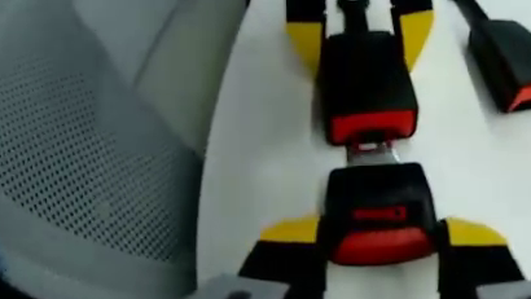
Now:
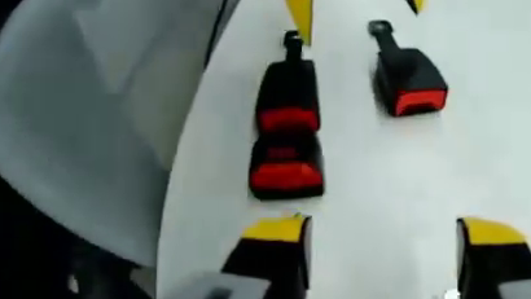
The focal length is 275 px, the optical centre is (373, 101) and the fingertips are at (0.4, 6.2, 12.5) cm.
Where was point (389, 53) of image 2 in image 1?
[489, 26]
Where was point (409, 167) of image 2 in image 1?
[529, 182]
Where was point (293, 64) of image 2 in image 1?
[358, 38]
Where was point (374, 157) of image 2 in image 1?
[492, 169]
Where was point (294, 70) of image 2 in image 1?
[363, 49]
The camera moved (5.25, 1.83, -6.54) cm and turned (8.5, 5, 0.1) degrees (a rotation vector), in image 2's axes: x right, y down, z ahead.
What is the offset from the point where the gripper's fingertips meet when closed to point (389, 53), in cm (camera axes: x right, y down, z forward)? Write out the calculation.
Same point in image 1: (489, 26)
Lens distortion: too large to triangulate
Depth ~ 25.9 cm
Right of the camera = (x - centre x) * depth / focal length = (389 - 373) * 25.9 / 275 = 1.5 cm
Down from the camera = (y - centre y) * depth / focal length = (53 - 101) * 25.9 / 275 = -4.5 cm
From the fingertips = (right, down, depth) - fingertips = (1.5, -4.5, 25.9) - (0.4, 6.2, 12.5) = (1.1, -10.7, 13.4) cm
Between the fingers? no
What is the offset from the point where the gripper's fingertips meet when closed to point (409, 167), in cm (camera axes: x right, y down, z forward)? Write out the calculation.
Same point in image 1: (529, 182)
Lens distortion: too large to triangulate
Depth ~ 20.2 cm
Right of the camera ~ 2.8 cm
Down from the camera ~ 5.0 cm
From the fingertips = (right, down, depth) - fingertips = (2.8, 5.0, 20.2) - (0.4, 6.2, 12.5) = (2.4, -1.2, 7.7) cm
Between the fingers? no
